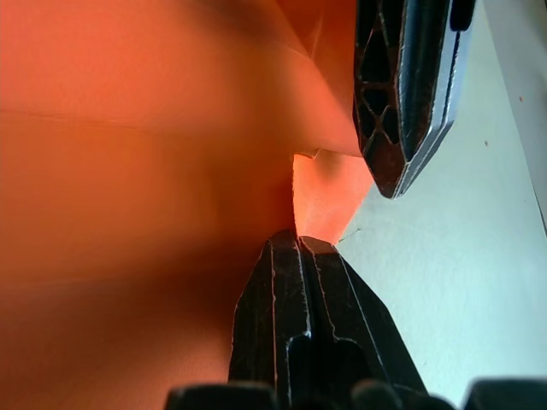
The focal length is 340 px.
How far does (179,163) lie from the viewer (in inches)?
3.75

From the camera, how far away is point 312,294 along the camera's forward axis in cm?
7.0

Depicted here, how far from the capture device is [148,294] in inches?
3.22

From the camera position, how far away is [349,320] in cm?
6.3

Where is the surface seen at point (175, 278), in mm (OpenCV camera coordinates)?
(-25, 20, 86)

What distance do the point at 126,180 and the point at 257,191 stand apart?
38mm

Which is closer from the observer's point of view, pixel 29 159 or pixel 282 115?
pixel 29 159

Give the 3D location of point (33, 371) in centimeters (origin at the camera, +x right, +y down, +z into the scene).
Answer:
(-4.9, 3.5, 6.7)

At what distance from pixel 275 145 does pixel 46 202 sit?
0.068 m

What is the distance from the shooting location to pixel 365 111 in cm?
10.0

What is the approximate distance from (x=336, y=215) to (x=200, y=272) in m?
0.053

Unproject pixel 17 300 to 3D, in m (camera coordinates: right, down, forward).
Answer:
(-0.054, 0.020, 0.069)

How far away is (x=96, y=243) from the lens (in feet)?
0.260

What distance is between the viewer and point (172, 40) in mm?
103

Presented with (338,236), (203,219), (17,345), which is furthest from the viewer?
(338,236)

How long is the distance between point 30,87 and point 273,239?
71 mm

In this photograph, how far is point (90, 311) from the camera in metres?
0.075

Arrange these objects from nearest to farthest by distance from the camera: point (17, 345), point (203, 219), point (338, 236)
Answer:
point (17, 345) < point (203, 219) < point (338, 236)

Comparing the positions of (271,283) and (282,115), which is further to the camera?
(282,115)

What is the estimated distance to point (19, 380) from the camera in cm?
6.6

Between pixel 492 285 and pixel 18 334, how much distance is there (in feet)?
0.650

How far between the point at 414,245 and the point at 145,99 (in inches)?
4.71

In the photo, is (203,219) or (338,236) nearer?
(203,219)
